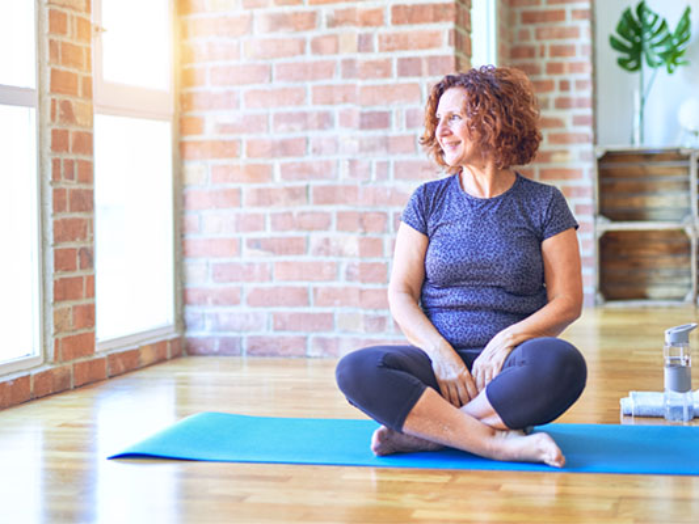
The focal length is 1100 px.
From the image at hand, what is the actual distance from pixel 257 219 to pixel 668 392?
197 centimetres

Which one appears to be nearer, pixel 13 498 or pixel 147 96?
pixel 13 498

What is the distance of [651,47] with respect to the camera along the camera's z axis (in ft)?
21.7

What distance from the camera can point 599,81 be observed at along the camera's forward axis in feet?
22.9

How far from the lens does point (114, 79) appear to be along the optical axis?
4.09 m

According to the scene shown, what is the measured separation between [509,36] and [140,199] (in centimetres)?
310

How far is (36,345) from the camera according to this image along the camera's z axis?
3619 mm

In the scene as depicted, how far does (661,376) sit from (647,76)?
3562 mm

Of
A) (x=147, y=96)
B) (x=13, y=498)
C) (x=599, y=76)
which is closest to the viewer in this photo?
(x=13, y=498)

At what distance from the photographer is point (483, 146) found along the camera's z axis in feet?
8.88

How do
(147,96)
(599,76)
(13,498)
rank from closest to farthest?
(13,498), (147,96), (599,76)

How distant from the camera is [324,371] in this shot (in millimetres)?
4077

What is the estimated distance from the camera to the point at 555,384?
2.45 meters

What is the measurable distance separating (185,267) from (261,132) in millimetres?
655

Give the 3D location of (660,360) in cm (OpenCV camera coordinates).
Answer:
(121, 39, 425)

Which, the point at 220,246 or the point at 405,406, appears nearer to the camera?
the point at 405,406

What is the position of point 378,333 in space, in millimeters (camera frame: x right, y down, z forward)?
(115, 283, 4354)

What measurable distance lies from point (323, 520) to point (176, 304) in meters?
2.59

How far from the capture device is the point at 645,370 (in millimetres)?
4026

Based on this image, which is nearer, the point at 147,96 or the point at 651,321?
the point at 147,96

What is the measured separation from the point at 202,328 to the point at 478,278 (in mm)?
2127

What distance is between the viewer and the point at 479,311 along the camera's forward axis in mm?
2707

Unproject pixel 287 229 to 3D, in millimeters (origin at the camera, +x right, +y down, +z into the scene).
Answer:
(-250, -130, 4463)
